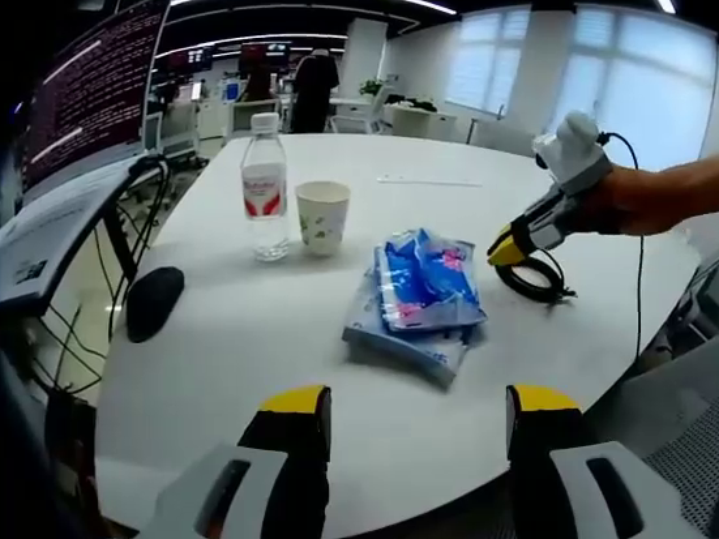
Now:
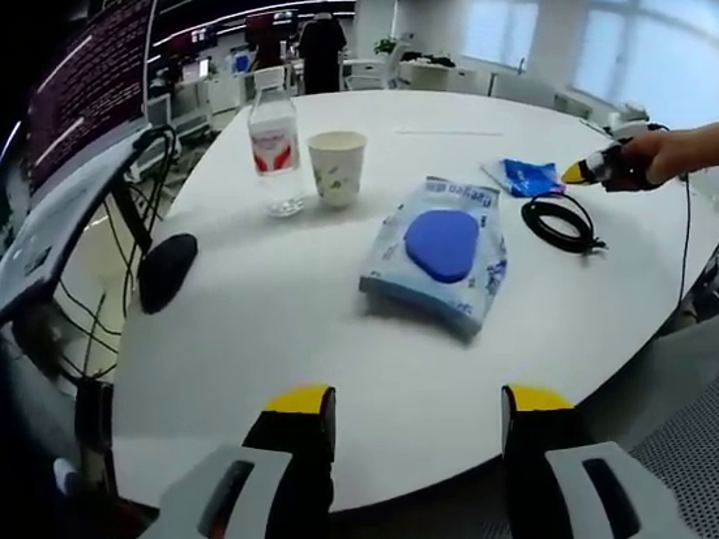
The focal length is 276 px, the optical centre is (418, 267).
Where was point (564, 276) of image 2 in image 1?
[535, 325]
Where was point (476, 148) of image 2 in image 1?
[454, 199]
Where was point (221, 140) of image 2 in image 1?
[208, 171]
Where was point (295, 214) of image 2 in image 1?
[280, 259]
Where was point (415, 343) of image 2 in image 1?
[394, 390]
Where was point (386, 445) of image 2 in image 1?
[370, 481]
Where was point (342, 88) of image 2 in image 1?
[326, 128]
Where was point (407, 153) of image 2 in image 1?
[388, 203]
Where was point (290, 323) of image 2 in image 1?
[276, 366]
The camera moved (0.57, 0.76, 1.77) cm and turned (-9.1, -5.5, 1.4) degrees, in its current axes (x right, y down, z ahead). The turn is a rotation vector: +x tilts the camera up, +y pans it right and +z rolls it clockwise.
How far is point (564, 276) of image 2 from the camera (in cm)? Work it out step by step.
In image 1: (535, 325)
Lens distortion: too large to triangulate
Estimated depth ≈ 27.8 cm
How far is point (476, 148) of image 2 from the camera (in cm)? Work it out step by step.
In image 1: (454, 199)
Lens distortion: too large to triangulate
Estimated depth ≈ 52.5 cm
